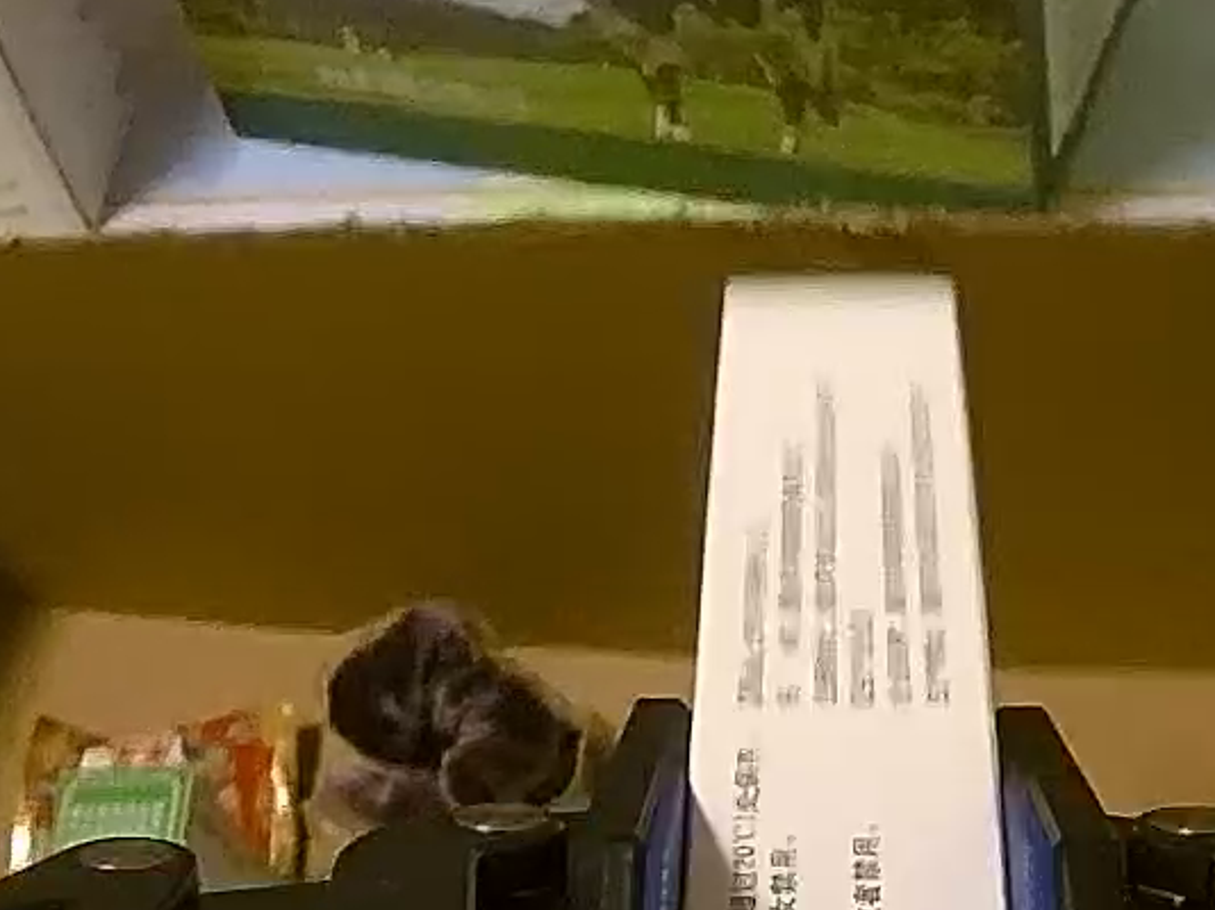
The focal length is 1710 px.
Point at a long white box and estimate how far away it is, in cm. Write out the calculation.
Pixel: (842, 720)
Edge pixels: (692, 748), (995, 748)
Size in pixels = 995 - 692 = 303 px
True size ≈ 2.3 cm
Depth = focal length * true size / size in pixels = 1710 * 2.3 / 303 = 13.0 cm
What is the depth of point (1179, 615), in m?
0.331
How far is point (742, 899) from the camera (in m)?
0.115
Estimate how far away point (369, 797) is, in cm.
31.4
